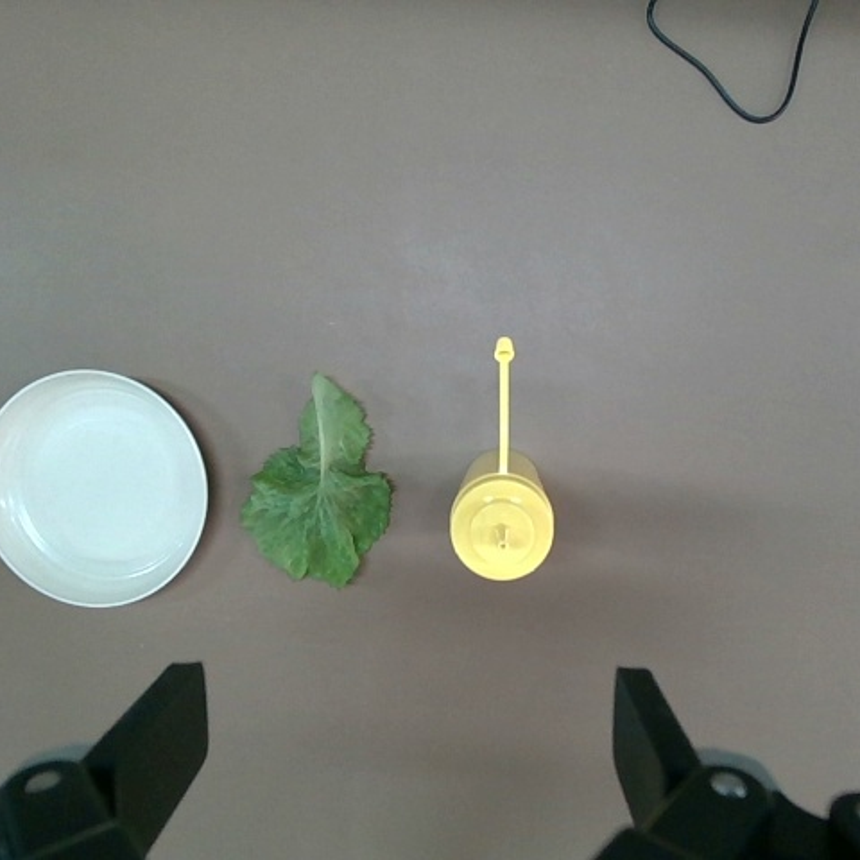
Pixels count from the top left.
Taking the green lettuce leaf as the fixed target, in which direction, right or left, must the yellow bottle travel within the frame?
left
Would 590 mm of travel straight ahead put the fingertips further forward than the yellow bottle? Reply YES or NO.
YES
